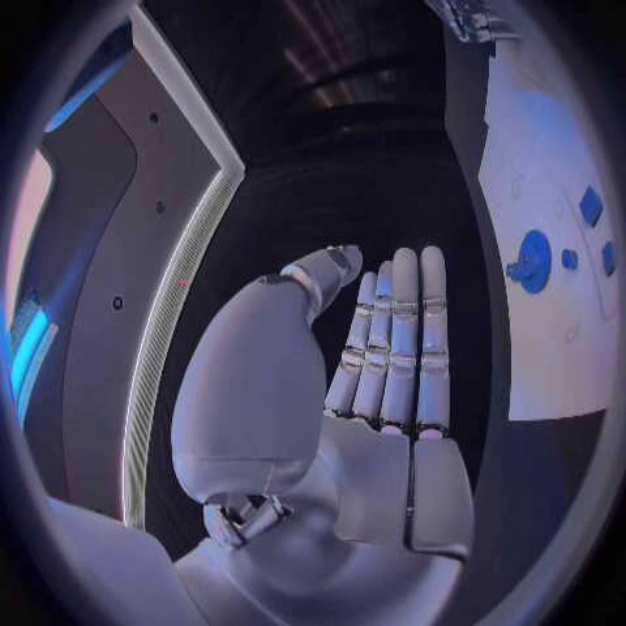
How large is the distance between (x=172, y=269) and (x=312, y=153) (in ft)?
4.361

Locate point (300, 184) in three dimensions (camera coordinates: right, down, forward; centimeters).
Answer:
(-10.0, -70.1, 107.3)

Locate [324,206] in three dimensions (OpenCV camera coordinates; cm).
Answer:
(4.9, -48.1, 92.2)

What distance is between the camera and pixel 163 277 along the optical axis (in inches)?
43.46

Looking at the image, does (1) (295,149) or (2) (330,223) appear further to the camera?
(1) (295,149)

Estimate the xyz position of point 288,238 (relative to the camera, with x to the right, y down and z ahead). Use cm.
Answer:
(-14.8, -33.9, 94.6)

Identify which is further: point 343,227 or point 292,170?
point 292,170

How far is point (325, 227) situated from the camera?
87.1cm

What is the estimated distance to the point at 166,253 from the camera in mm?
1097

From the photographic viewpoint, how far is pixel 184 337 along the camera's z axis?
3.551 ft

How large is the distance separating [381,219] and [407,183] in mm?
262

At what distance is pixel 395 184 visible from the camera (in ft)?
2.584

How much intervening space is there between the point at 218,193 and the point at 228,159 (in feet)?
1.125

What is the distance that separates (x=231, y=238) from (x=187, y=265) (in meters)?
0.451

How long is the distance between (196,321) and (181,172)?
1062mm

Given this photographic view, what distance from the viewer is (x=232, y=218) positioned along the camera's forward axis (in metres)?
1.292

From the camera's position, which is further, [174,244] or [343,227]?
[174,244]

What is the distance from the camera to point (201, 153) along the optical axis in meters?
1.169

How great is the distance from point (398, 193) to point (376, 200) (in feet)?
0.397

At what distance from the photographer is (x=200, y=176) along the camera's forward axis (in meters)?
1.217

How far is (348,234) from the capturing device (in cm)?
80.3
